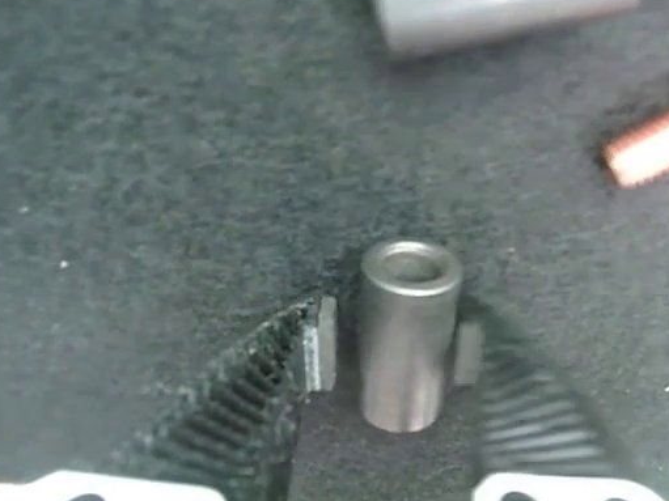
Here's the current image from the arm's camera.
Between pixel (491,294) and pixel (245,483), which is at greater depth? Answer: pixel (491,294)
Range to pixel (54,429)? [m] A rough figure will do. Answer: 0.15
In the actual world, pixel (54,429) is how far from pixel (245,483)? [m] A rough figure will do. Answer: 0.08
